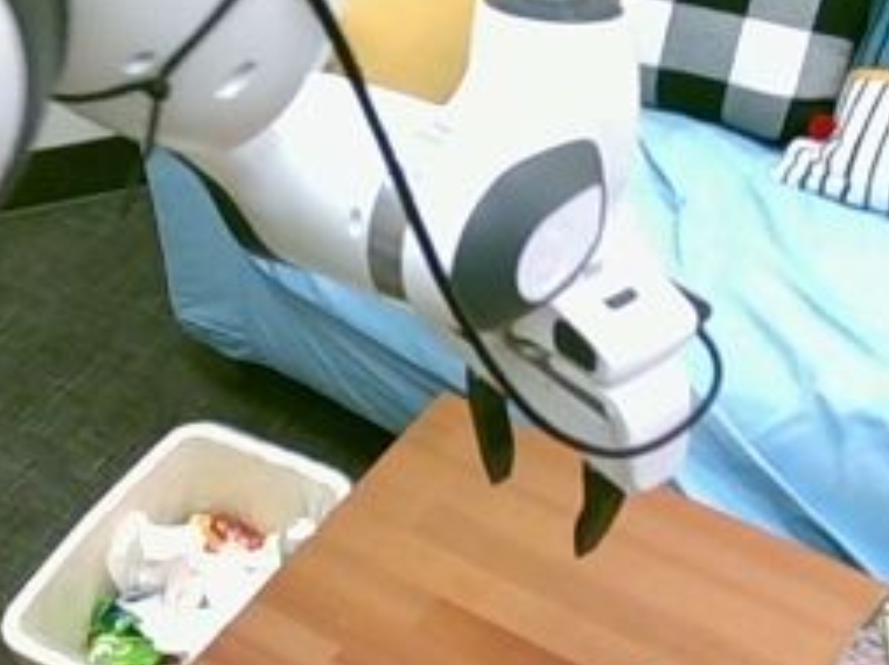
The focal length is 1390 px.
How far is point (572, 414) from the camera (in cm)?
78.7
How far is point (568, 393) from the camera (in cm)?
77.8
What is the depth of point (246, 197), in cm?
65.2
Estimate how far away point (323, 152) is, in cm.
63.4
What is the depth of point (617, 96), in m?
0.67
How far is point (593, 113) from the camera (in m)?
0.66
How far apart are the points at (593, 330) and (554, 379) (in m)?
0.08
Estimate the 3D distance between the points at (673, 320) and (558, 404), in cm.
9.9
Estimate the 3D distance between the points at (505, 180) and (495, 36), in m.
0.07
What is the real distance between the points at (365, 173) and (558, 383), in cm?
20.7
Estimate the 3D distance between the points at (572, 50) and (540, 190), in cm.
7.2
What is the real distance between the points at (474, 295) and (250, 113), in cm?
20.9
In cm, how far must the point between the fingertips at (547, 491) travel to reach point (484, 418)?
6.3
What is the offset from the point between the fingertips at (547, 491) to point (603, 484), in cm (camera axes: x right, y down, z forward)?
2.6, -0.5, -7.2
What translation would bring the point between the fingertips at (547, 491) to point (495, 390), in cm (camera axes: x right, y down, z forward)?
-3.6, -6.4, -2.6
